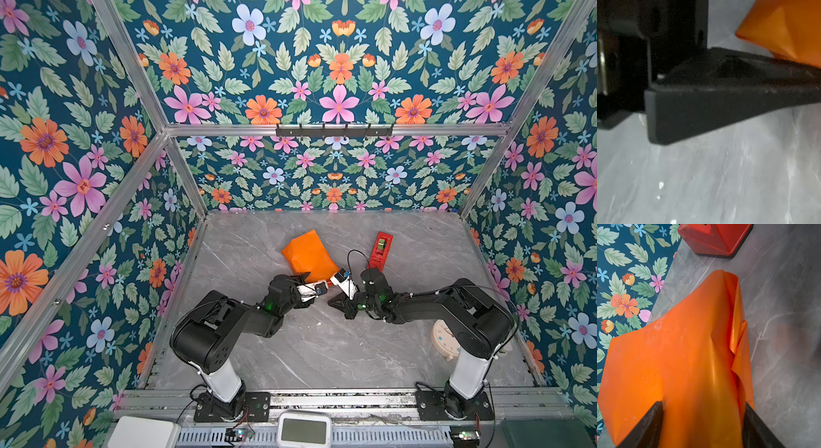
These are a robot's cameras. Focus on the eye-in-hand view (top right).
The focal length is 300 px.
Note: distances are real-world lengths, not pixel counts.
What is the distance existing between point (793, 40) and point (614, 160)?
184mm

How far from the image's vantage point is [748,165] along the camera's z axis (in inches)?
6.67

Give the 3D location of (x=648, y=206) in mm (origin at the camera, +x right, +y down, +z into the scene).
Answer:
(-34, 55, 200)

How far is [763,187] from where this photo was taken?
0.157 m

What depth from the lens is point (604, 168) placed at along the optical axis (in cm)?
24.2

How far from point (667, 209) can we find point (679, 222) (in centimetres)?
1.4

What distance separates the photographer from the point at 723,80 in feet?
0.342

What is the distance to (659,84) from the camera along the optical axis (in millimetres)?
101

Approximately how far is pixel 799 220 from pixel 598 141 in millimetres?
180

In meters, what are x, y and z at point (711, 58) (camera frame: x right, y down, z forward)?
(0.003, -0.021, 0.128)

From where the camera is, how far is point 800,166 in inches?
5.88

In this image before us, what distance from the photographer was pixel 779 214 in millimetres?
145

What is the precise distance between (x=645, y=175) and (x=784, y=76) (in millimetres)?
138

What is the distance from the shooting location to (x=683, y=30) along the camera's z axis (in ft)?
0.446

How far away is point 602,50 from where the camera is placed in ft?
0.342

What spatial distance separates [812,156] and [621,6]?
109 mm

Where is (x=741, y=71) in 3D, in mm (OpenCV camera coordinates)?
(13, -14, 112)

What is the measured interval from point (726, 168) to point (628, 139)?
95mm
